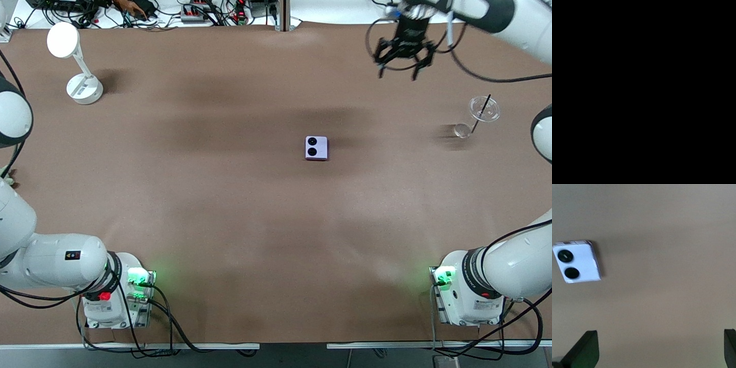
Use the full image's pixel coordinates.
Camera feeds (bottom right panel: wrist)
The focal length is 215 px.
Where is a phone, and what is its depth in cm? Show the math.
Pixel: (578, 261)
Opposite edges: (558, 263), (597, 259)
Span in the image = √((597 - 558)² + (263 - 259)²) = 39 px
Actual span ≈ 7.7 cm
Distance from the camera = focal length · actual span / span in the image = 215 · 7.7 / 39 = 42.4 cm
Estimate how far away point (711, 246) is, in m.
0.425
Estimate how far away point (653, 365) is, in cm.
60.5
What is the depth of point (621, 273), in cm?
45.5
